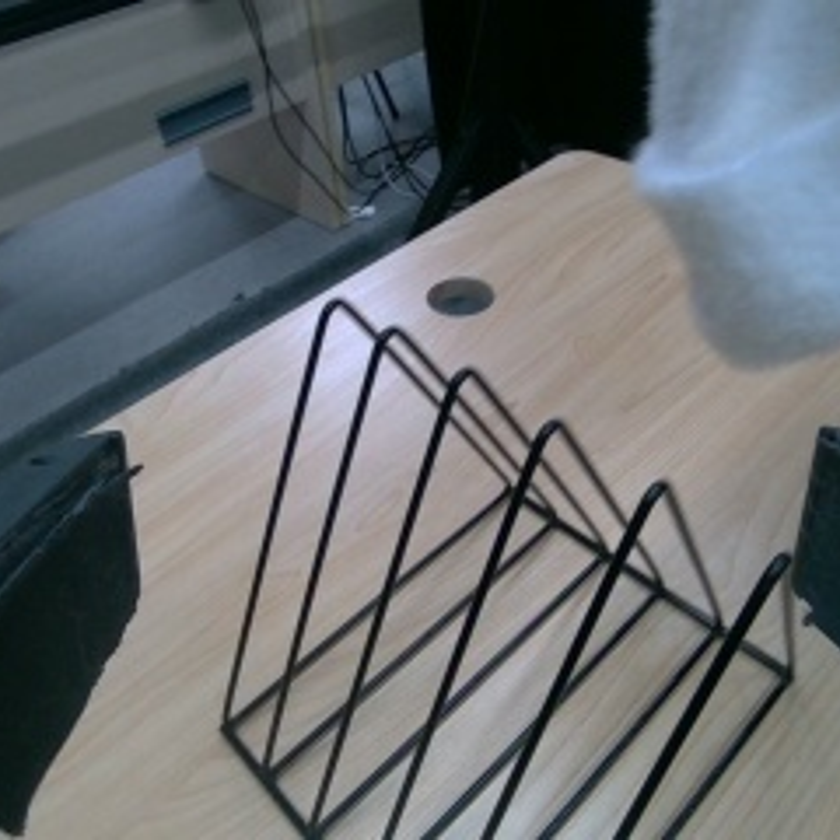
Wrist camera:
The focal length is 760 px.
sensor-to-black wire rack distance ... 0.36 metres.
